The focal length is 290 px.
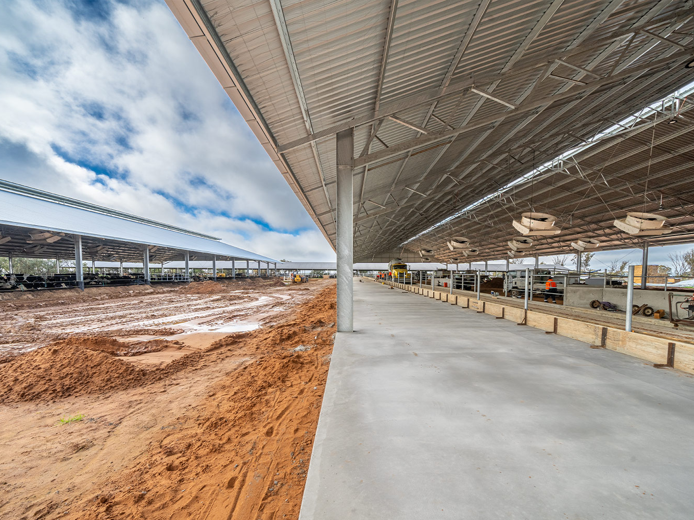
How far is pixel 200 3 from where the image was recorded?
12.1ft

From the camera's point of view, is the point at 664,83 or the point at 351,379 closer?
the point at 351,379

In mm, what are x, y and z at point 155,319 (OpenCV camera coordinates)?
(-10233, 3180, 15247)

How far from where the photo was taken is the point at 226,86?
16.8 ft

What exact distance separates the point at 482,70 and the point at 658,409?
6930mm

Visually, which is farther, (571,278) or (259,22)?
(571,278)

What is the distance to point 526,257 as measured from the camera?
4996 cm

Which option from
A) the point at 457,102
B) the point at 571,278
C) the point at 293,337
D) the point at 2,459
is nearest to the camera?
the point at 2,459

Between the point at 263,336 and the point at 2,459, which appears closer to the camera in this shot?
the point at 2,459

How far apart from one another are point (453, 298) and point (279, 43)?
1356 cm

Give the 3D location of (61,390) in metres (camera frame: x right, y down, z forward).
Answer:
(-6.07, 2.78, 6.05)

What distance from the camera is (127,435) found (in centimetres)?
441

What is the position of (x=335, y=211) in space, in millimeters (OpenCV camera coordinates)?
(-802, -3115, 18694)

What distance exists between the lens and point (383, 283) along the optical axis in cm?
4164

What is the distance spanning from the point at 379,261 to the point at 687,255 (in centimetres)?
5399

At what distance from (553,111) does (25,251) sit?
185ft

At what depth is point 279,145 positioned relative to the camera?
25.0 feet

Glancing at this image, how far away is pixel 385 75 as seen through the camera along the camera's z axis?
6.14m

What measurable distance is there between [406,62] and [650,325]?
1037 centimetres

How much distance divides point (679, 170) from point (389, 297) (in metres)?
16.1

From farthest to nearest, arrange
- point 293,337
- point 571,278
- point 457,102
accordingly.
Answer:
point 571,278 > point 293,337 > point 457,102

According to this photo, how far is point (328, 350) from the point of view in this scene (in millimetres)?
7891

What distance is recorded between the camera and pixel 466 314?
36.5 feet
